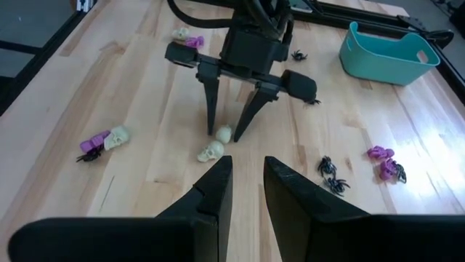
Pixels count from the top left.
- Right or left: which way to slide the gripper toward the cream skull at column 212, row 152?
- Left
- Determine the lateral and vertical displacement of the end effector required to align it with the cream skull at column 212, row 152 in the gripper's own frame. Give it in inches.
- 1 in left, 3 in down
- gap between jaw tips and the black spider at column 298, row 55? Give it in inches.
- 15 in
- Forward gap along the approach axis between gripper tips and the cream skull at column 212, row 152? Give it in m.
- 0.16 m
